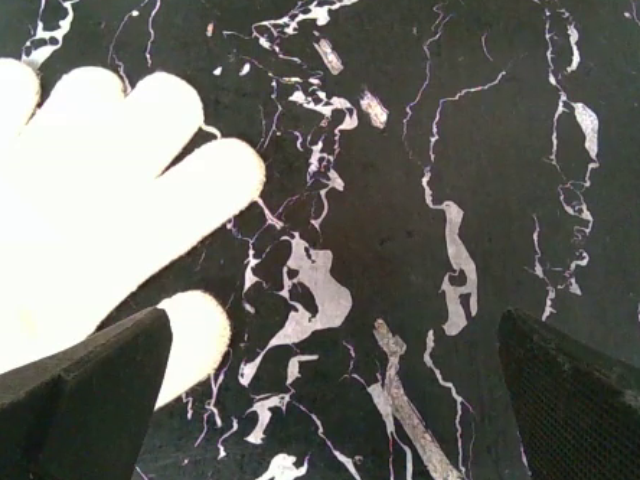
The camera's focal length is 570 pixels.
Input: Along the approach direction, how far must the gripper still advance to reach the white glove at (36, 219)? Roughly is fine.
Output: 6 cm
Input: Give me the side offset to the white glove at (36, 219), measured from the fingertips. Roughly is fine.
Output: left: 11 cm
